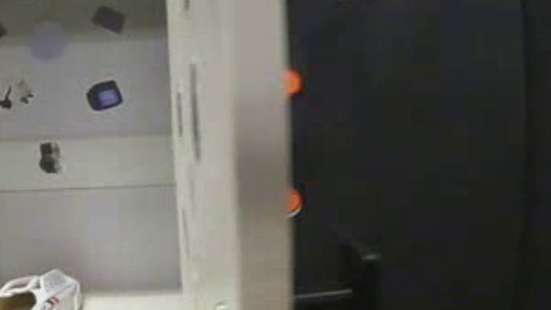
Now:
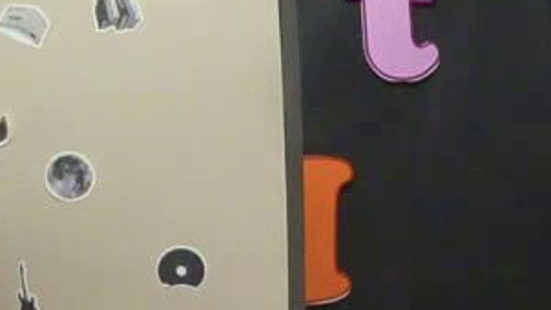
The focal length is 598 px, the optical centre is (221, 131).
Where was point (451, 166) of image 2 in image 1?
[405, 81]
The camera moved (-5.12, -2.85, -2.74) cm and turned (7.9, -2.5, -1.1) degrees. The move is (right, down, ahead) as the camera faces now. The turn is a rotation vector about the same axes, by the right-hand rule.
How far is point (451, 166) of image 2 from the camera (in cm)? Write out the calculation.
In image 1: (405, 81)
Lens distortion: too large to triangulate
Depth ≈ 102.3 cm
